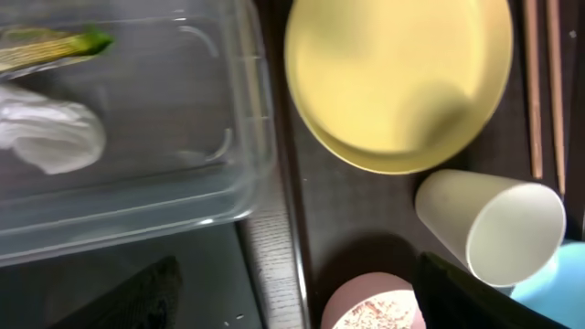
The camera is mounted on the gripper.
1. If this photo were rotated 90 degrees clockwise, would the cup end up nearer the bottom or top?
bottom
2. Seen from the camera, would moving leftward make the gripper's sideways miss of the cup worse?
yes
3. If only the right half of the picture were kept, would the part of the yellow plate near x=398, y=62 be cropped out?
no
